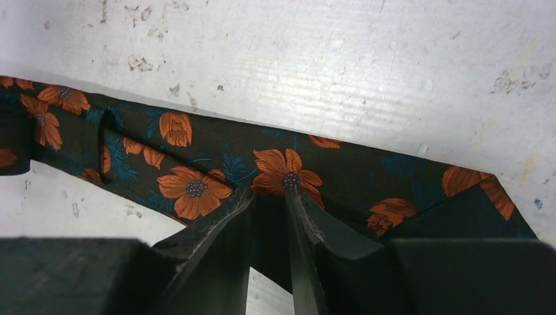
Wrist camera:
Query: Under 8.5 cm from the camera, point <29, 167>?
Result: no
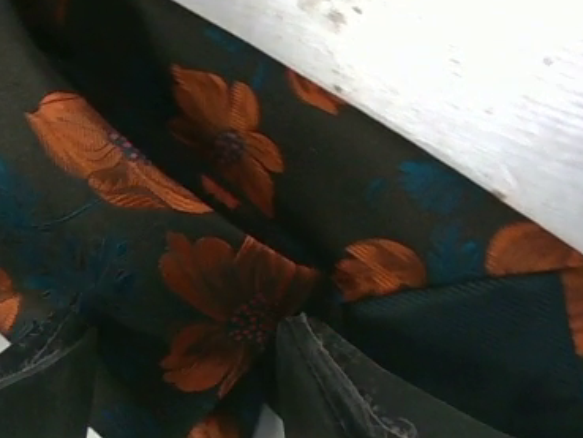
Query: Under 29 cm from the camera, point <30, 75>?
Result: yes
